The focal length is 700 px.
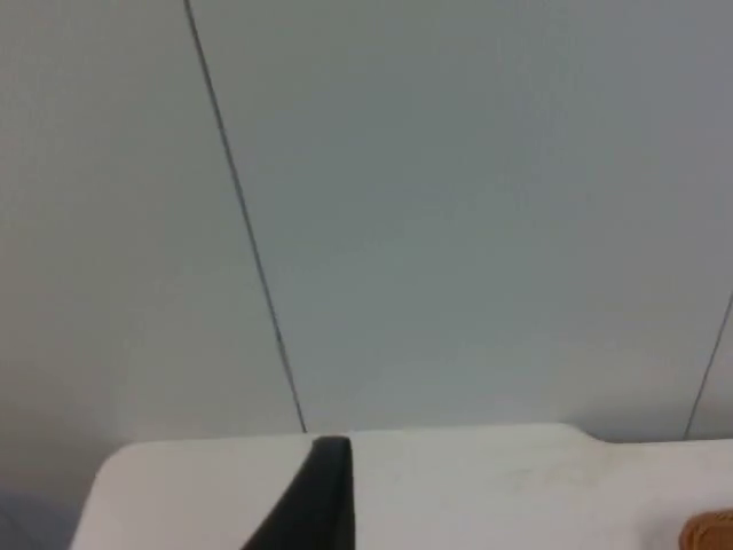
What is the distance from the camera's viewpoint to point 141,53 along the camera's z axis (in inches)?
17.83

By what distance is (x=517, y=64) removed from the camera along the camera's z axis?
459mm

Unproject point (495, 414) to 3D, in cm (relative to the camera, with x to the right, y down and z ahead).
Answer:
(13.0, 13.2, 73.3)

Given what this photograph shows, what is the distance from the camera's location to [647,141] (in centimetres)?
50.3

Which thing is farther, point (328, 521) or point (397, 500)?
point (397, 500)

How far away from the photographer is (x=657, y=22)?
0.442 metres

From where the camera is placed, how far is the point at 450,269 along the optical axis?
587 mm

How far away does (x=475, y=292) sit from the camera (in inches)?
23.86

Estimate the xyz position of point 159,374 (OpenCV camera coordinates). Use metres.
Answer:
(-0.204, 0.083, 0.680)

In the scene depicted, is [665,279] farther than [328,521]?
Yes

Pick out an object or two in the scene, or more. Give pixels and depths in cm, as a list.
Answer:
- basket (710,534): 60.0 cm

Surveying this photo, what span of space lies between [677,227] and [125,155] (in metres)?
0.424

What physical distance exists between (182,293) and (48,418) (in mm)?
246

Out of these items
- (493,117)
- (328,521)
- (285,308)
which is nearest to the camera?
(328,521)

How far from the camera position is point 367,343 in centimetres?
65.1

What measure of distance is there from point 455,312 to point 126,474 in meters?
0.398

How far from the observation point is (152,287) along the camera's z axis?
0.599 m

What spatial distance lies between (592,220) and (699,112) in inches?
4.24
